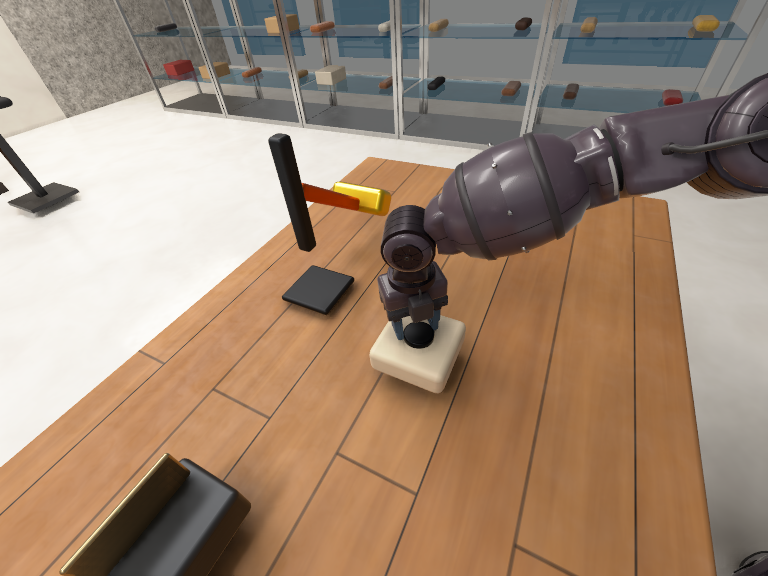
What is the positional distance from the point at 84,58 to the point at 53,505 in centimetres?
653.5

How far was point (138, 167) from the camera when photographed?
336.4 cm

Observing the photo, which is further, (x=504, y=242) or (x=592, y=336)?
(x=592, y=336)

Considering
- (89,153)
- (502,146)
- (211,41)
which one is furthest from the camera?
(211,41)

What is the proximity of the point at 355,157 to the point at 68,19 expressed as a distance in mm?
4611

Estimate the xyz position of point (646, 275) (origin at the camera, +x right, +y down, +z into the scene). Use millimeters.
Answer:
(568, -27, 757)

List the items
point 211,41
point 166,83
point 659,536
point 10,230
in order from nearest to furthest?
point 659,536, point 10,230, point 166,83, point 211,41

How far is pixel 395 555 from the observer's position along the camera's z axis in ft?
1.419

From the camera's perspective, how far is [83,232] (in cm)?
255.3

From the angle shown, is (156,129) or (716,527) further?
(156,129)

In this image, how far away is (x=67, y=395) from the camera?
1.549 metres

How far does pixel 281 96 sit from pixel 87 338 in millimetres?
4232

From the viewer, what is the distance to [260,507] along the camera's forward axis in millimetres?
480

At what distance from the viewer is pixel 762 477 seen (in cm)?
114.7

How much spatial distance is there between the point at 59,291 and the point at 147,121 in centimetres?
333.0

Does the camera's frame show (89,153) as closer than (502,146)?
No

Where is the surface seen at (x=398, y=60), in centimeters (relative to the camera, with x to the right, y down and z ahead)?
(12.3, -193.6, 298.1)

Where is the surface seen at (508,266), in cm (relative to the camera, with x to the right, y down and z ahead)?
(28.7, -5.0, 80.8)

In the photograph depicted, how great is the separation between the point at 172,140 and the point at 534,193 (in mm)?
4557

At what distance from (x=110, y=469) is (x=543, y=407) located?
2.213ft

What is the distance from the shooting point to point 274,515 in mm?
472

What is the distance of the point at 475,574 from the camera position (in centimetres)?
41.4

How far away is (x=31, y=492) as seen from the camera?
514mm
